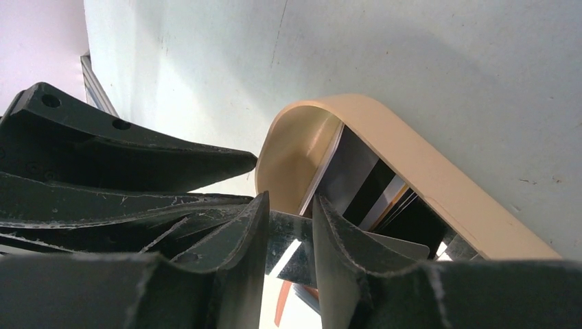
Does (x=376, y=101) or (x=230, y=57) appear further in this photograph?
(x=230, y=57)

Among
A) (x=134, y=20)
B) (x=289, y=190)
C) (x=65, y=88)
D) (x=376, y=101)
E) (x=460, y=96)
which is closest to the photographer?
(x=460, y=96)

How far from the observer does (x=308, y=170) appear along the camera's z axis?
19.4cm

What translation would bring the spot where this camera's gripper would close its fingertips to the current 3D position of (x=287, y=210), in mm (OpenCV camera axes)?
(-2, 14, 49)

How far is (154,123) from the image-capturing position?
424 millimetres

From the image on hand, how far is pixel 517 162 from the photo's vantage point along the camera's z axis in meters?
0.123

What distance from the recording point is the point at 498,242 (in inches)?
4.23

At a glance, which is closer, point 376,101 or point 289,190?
point 376,101

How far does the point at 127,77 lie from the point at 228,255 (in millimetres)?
474

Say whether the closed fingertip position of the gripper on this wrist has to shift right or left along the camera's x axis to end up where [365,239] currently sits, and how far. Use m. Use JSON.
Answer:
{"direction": "right", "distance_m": 0.023}

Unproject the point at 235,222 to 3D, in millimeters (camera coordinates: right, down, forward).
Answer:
(-20, 20, 101)

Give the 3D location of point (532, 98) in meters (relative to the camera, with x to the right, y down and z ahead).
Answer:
(0.093, -0.026, 0.114)

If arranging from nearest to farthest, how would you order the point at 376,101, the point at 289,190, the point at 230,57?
the point at 376,101 < the point at 289,190 < the point at 230,57

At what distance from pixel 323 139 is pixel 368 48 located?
5.6 centimetres

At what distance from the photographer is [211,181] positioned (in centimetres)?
19.0

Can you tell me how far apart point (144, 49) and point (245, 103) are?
0.218 metres

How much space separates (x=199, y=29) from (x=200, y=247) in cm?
24.6

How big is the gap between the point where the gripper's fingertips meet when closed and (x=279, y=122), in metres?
0.043

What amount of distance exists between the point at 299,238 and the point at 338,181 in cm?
4.8

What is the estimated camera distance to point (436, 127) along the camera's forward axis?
14.3 cm

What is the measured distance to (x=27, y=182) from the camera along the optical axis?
126 mm

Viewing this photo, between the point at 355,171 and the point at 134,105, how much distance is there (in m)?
0.432

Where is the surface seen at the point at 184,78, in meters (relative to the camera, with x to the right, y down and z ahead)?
(-0.117, -0.093, 0.318)

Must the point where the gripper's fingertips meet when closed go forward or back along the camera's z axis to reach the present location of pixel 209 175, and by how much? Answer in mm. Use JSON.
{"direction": "forward", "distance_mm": 36}

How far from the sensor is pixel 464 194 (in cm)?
12.2

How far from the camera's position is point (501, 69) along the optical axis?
118mm
